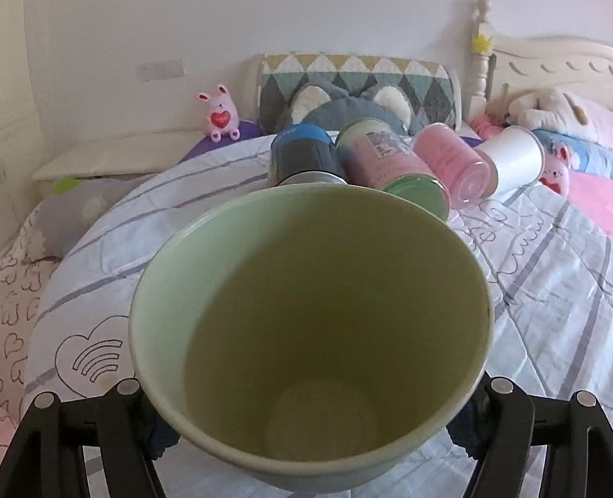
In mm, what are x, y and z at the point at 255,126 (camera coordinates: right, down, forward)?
(-168, -401, 989)

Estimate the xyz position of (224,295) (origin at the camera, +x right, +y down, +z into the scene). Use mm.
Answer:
(-24, 14, 93)

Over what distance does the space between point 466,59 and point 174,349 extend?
134.4cm

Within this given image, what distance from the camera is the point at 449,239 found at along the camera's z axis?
0.077 m

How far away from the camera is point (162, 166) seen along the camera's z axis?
1002mm

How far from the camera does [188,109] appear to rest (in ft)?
4.070

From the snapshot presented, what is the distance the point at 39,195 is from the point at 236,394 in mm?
1814

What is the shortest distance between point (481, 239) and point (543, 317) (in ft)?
0.301

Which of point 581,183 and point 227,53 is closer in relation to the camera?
point 581,183

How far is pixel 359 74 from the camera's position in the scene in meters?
0.934

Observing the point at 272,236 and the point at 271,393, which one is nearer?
the point at 272,236

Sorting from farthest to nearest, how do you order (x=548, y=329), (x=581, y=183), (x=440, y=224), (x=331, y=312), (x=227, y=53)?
(x=227, y=53), (x=581, y=183), (x=548, y=329), (x=331, y=312), (x=440, y=224)

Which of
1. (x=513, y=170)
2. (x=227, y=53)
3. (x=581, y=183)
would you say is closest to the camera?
(x=513, y=170)

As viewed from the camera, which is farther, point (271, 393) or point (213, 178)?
point (213, 178)

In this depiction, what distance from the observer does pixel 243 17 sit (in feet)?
3.226

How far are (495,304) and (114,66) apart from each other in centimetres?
164.7

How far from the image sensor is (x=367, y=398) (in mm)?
121

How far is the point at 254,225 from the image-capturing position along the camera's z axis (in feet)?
0.297

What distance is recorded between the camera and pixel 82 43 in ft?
3.400

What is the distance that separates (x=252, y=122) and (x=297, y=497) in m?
1.063

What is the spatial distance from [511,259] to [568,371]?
11.0 cm

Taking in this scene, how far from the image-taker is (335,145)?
30.2 centimetres

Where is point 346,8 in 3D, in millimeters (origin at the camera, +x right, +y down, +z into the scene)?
(144, -878, 928)
